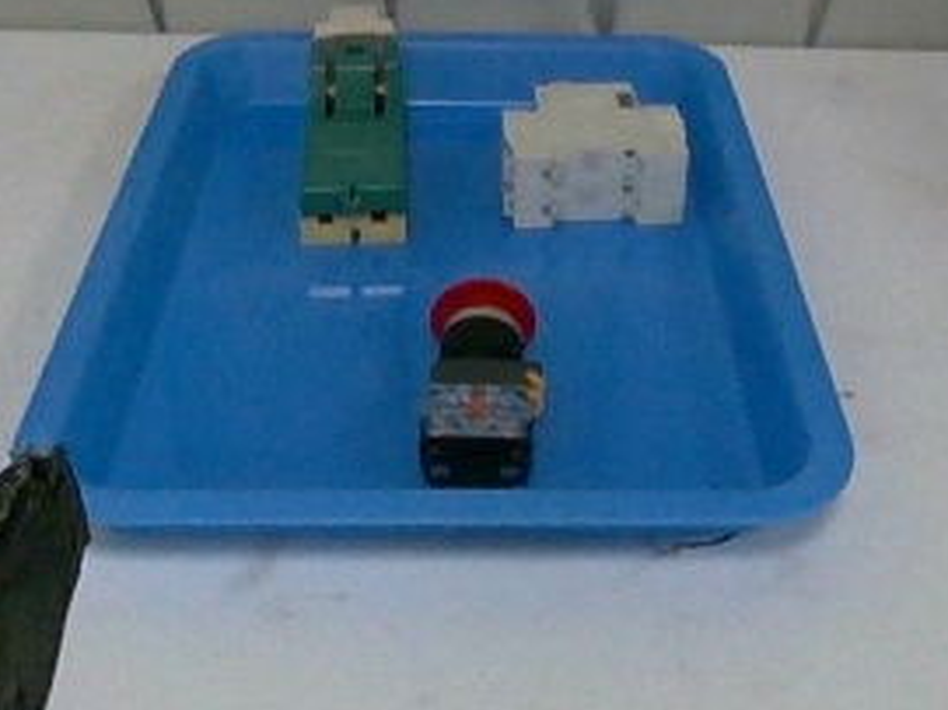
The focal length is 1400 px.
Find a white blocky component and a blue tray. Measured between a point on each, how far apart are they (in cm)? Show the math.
White blocky component: pixel (589, 155), depth ~ 59.0 cm
Blue tray: pixel (232, 379), depth ~ 51.0 cm
Gap in the image plane ~ 15.9 cm
Depth gap = 59.0 - 51.0 = 8.0 cm
Distance = sqrt(gap in the image plane**2 + depth gap**2) = sqrt(15.9**2 + 8.0**2) = 17.8 cm
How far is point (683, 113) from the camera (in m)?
0.663
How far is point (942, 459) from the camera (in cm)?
48.0
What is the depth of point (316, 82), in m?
0.631
